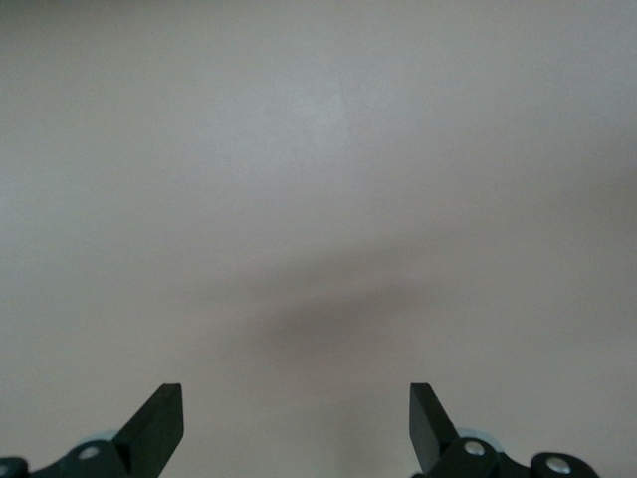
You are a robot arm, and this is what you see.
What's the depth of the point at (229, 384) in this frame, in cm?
60.8
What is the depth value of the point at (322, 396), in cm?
61.0
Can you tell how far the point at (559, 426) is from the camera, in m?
0.611
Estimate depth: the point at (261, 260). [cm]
57.9
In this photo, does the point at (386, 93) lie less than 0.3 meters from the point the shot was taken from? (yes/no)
no
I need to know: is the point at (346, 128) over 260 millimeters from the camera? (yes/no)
yes
